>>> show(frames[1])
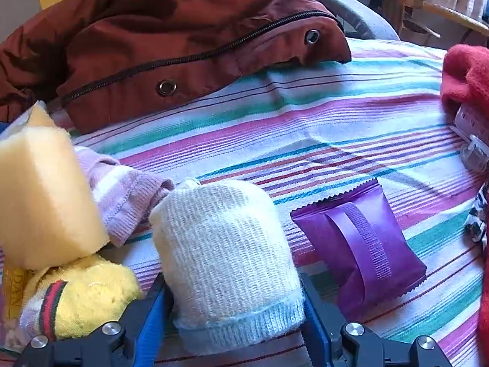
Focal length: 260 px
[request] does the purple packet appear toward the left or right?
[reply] right
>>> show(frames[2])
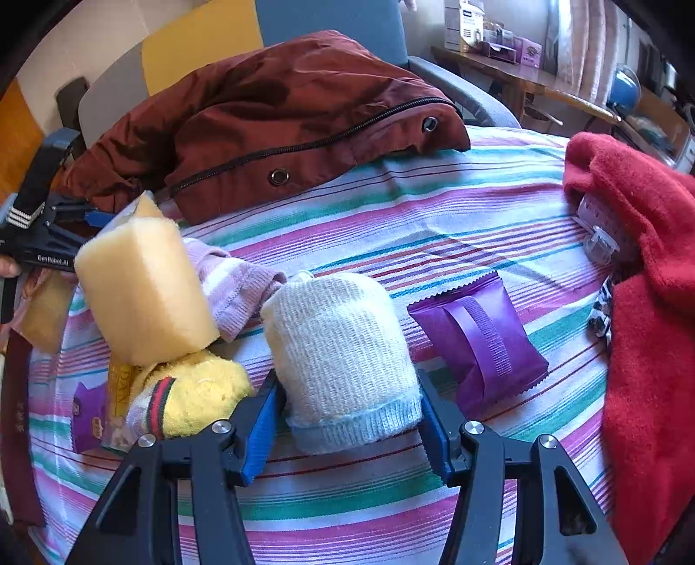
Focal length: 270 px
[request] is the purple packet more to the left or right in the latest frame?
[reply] right
